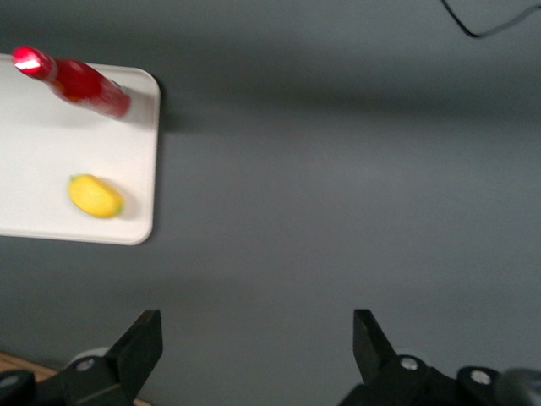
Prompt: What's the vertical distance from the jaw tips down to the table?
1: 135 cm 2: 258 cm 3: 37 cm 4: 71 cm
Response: 3: 37 cm

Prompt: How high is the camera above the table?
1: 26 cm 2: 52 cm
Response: 2: 52 cm

